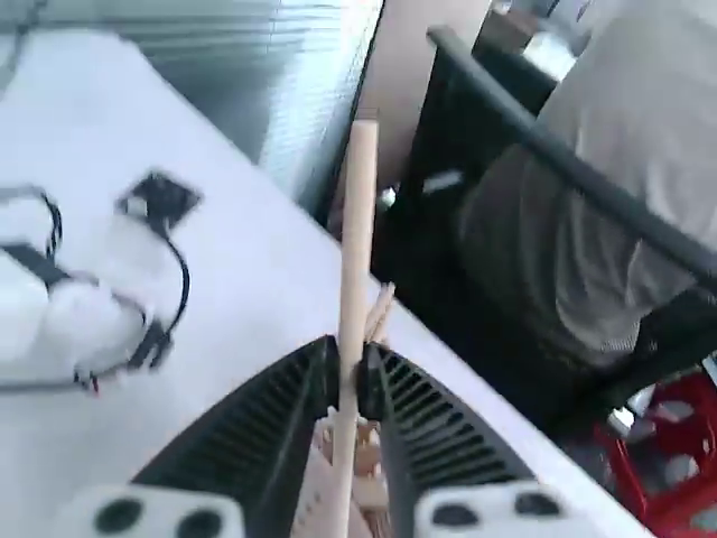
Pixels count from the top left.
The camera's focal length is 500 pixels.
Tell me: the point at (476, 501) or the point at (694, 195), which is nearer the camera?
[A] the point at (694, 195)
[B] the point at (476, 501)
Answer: [B] the point at (476, 501)
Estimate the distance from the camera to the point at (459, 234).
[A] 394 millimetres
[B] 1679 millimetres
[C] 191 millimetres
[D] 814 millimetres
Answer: [D] 814 millimetres
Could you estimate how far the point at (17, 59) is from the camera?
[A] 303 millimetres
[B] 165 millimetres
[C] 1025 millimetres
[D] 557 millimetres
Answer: [D] 557 millimetres
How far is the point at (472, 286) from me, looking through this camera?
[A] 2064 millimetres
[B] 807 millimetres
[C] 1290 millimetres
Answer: [B] 807 millimetres
